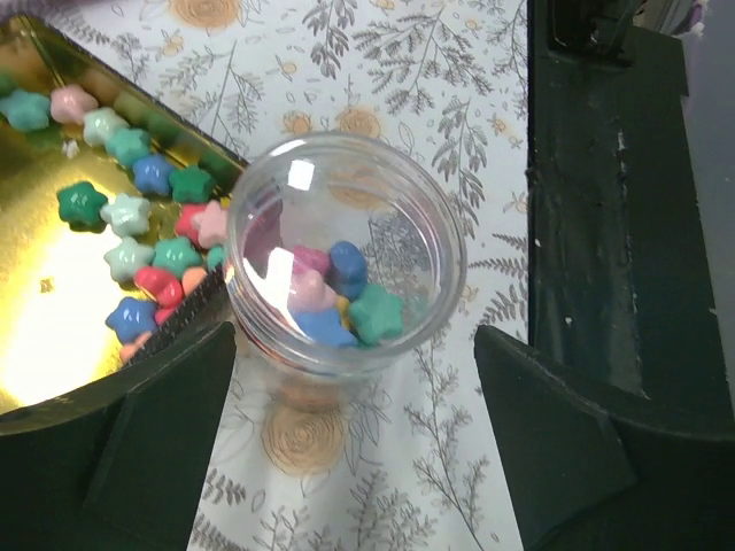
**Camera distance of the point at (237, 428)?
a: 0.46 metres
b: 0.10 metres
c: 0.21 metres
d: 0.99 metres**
c

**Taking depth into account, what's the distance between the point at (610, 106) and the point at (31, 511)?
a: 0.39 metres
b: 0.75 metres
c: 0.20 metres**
a

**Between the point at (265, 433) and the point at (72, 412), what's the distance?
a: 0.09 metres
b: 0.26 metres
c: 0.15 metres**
c

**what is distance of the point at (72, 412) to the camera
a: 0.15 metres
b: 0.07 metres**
b

